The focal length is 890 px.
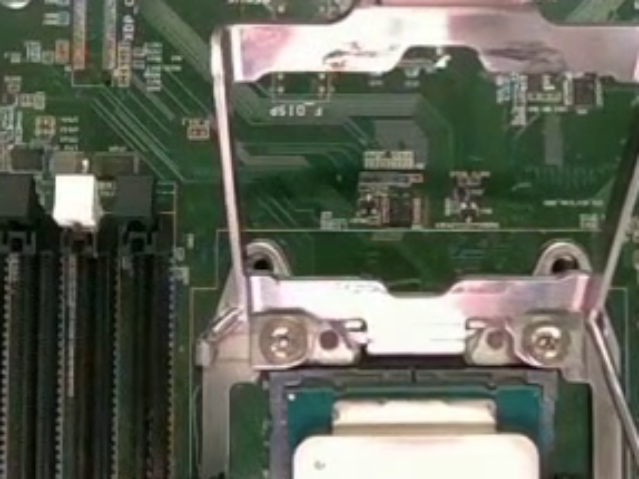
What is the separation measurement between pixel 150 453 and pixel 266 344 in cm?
3.0

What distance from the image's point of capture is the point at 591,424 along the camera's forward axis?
16.3 centimetres

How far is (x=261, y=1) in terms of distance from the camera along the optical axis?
0.531 feet

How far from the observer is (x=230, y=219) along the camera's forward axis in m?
0.16

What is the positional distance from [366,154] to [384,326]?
0.03 meters

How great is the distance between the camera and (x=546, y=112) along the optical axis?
0.16m

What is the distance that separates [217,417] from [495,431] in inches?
1.93

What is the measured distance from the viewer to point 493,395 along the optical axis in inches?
6.16

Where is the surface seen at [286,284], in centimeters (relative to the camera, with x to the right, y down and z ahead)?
(-0.6, 0.8, 15.8)

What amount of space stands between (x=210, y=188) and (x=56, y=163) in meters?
0.03

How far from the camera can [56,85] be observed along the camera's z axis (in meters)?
0.16

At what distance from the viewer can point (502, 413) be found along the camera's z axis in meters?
0.16

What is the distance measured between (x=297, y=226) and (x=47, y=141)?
4.9 centimetres

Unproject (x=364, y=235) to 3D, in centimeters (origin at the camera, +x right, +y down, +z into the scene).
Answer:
(0.8, -0.1, 16.4)

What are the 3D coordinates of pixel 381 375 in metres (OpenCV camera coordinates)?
(0.011, 0.023, 0.158)

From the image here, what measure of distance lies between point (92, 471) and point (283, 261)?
51mm

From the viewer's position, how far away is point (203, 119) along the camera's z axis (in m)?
0.16

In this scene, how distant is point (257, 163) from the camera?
163 millimetres
